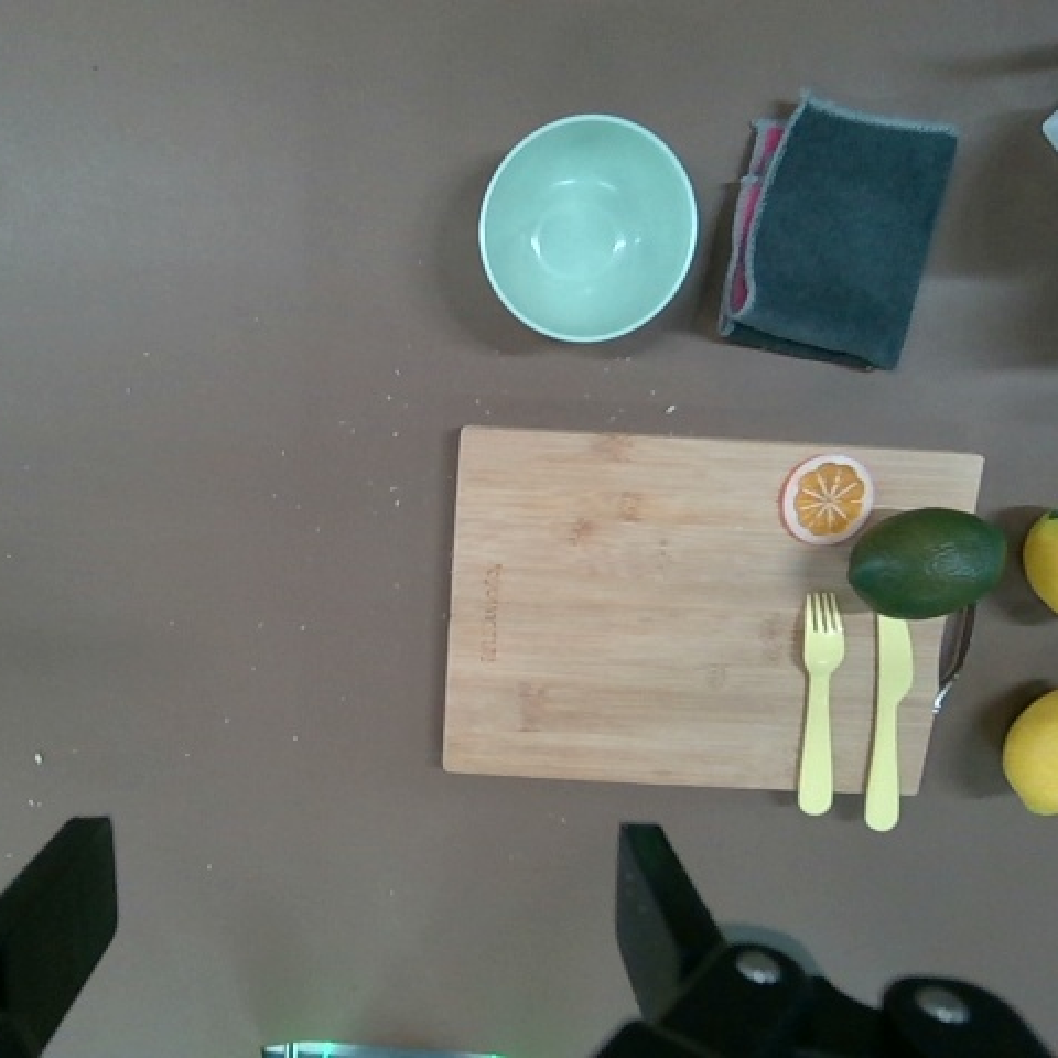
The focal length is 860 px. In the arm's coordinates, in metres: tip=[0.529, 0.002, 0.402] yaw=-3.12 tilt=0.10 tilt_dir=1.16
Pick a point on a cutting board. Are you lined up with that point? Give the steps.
Cutting board: at (629, 578)
Going straight down, the gripper lands at: (433, 499)
Gap right in the image: about 0.126 m
Gap up in the image: about -0.051 m
Image right, in the arm's axes = (cos(yaw), sin(yaw)) = (cos(-3.12), sin(-3.12)) = (-1.000, -0.022)
Image up, in the arm's axes = (-sin(yaw), cos(yaw)) = (0.022, -1.000)
Move = gap right * image right + gap up * image up = 0.126 * (-1.000, -0.022) + (-0.051) * (0.022, -1.000) = (-0.127, 0.048) m
Target = tip + move = (0.529, 0.002) + (-0.127, 0.048) = (0.402, 0.050) m
Distance to move = sqrt((-0.127)^2 + 0.048^2) = 0.136 m
Lined up (within 0.02 m)? 0.136 >= 0.02, so no
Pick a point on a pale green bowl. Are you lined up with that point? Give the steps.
Pale green bowl: at (589, 221)
Going straight down, the gripper lands at: (433, 499)
Gap right in the image: about 0.094 m
Gap up in the image: about 0.169 m
Image right, in the arm's axes = (cos(yaw), sin(yaw)) = (cos(-3.12), sin(-3.12)) = (-1.000, -0.022)
Image up, in the arm's axes = (-sin(yaw), cos(yaw)) = (0.022, -1.000)
Move = gap right * image right + gap up * image up = 0.094 * (-1.000, -0.022) + 0.169 * (0.022, -1.000) = (-0.090, -0.171) m
Target = tip + move = (0.529, 0.002) + (-0.090, -0.171) = (0.439, -0.169) m
Distance to move = sqrt((-0.090)^2 + (-0.171)^2) = 0.193 m
Lined up (within 0.02 m)? 0.193 >= 0.02, so no
